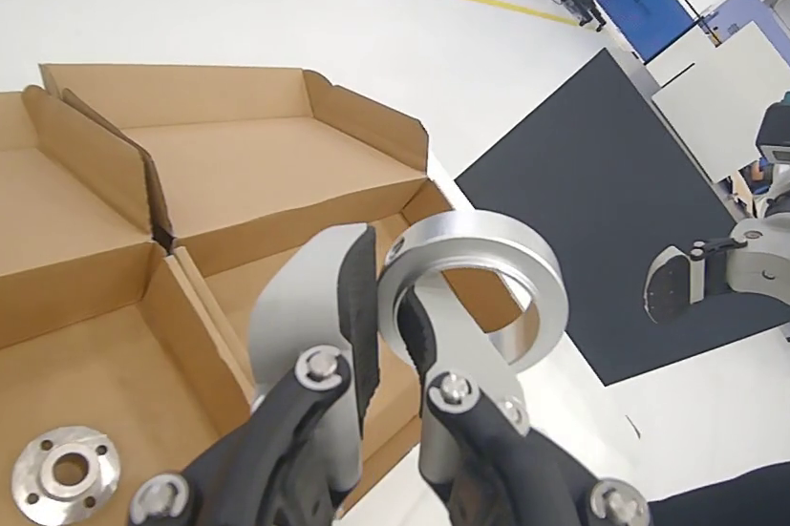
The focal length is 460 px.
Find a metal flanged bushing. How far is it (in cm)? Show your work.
Pixel: (65, 474)
Edge pixels: (32, 442), (98, 508)
Span in the image = √((98 − 32)² + (508 − 442)²) = 93 px
Actual span ≈ 5.5 cm
Distance from the camera = focal length × actual span ÷ span in the image = 460 × 5.5 ÷ 93 = 27.2 cm
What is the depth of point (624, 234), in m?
1.120
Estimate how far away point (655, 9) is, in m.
5.831
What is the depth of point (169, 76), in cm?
47.9
